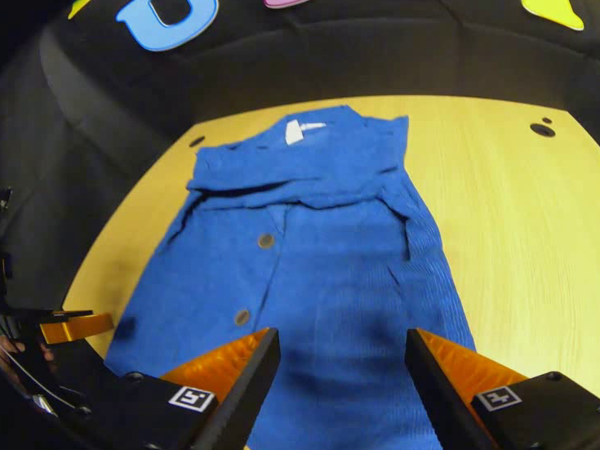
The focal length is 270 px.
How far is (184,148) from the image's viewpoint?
0.699 m

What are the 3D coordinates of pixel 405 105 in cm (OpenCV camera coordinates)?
(21.8, -29.8, 48.2)

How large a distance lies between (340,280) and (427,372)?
16.2cm

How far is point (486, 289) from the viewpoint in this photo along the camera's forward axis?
19.7cm

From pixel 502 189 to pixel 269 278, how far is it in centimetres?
31.9

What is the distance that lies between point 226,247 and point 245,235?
0.030 metres

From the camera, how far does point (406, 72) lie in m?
0.448

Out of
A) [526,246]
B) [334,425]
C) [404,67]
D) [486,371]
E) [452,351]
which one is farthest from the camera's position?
[404,67]

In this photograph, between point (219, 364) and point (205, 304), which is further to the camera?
point (205, 304)

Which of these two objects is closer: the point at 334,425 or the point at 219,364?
the point at 219,364

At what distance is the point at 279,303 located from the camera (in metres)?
0.252

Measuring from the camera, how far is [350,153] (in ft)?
1.276

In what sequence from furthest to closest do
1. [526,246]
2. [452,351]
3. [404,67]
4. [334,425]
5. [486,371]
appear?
1. [404,67]
2. [526,246]
3. [334,425]
4. [452,351]
5. [486,371]

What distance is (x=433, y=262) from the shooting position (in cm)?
22.7

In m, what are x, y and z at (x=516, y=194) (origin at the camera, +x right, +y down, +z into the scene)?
(0.276, -0.048, 0.251)

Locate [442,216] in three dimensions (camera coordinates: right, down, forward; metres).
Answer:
(0.166, -0.013, 0.273)

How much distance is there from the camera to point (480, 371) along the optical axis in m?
0.076

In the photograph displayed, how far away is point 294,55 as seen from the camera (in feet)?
1.589

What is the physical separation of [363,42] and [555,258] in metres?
0.547

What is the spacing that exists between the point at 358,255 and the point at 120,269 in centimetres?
43.9

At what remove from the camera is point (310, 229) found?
1.019 feet

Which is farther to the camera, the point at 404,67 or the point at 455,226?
the point at 404,67

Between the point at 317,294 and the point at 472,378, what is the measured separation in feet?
0.604
